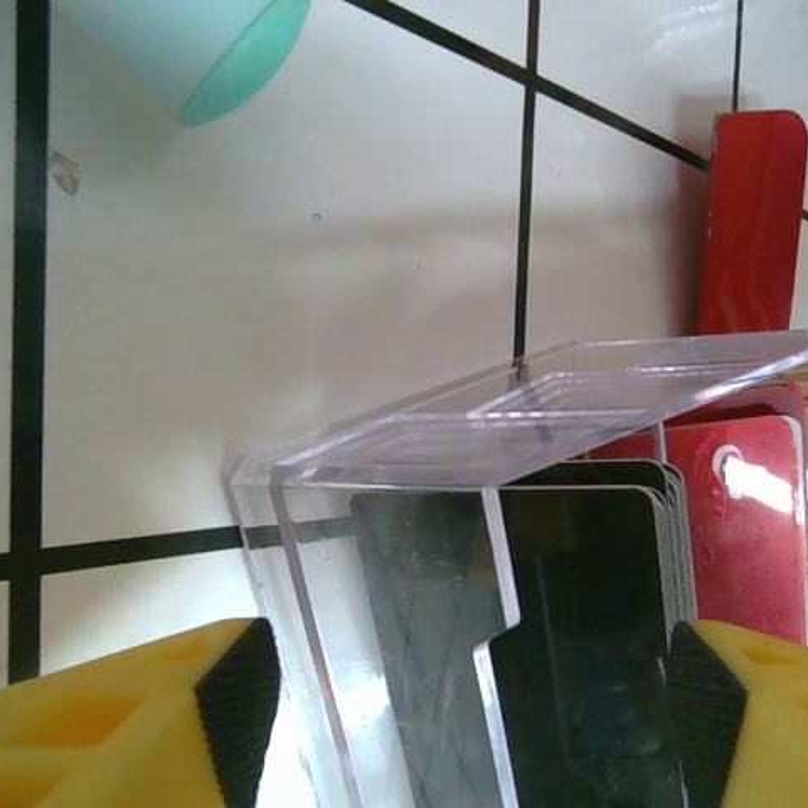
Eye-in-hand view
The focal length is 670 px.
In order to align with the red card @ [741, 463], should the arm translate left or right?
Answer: right
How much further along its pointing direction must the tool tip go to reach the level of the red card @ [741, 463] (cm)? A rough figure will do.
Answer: 3 cm
